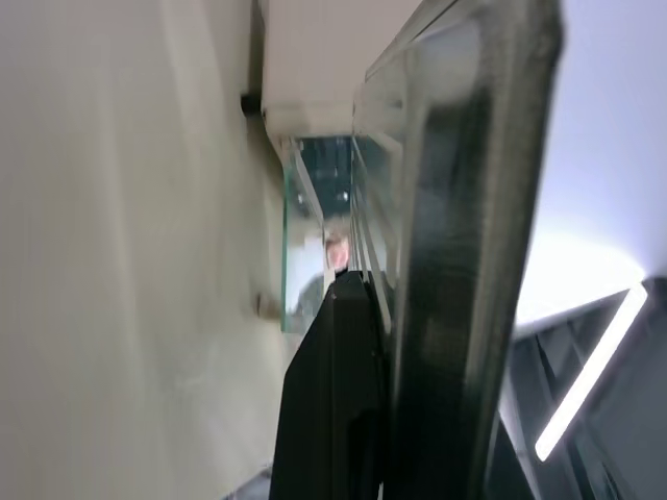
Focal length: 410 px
Input: The surface at (550,38) is it farther from camera than the surface at (274,106)?
Output: No
Input: How far off is the surface at (307,111) from whoever took this picture? Answer in a sentence.
Output: The picture puts the surface at (307,111) at a depth of 31.3 cm.
Input: Camera distance of the surface at (296,394)? Answer in a sentence.
Output: From the viewpoint of this photo, the surface at (296,394) is 6.1 cm away.
Input: From the surface at (303,350), how far is the surface at (307,111)? Answer in a sentence.
Output: From the surface at (303,350) to the surface at (307,111) it is 27.6 cm.
Input: What's the distance from my viewpoint to the surface at (375,348)? Answer in a sentence.
Output: Measured from the camera, the surface at (375,348) is 6.3 cm away.
Input: From where this photo was taken, how far away is the surface at (372,364)? Answer in a sentence.
Output: The picture puts the surface at (372,364) at a depth of 6.1 cm.
Input: From where this photo was taken, how far away is the surface at (303,350)? Answer in a sentence.
Output: From the viewpoint of this photo, the surface at (303,350) is 6.6 cm away.
